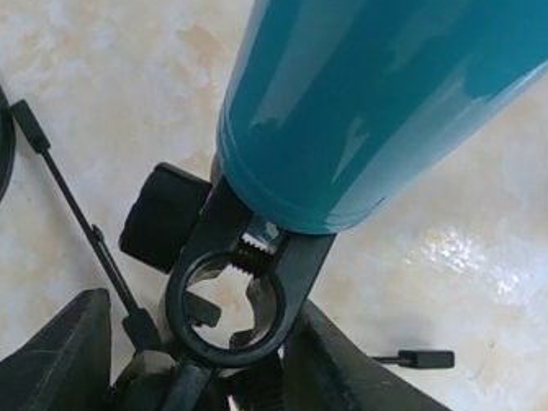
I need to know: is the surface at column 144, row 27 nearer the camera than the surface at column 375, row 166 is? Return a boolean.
false
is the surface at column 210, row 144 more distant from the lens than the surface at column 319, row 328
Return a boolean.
true
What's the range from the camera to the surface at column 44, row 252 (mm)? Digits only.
294
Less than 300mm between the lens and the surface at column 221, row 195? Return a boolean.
true
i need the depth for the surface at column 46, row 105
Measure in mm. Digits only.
302
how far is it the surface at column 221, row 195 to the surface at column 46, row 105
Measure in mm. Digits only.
207
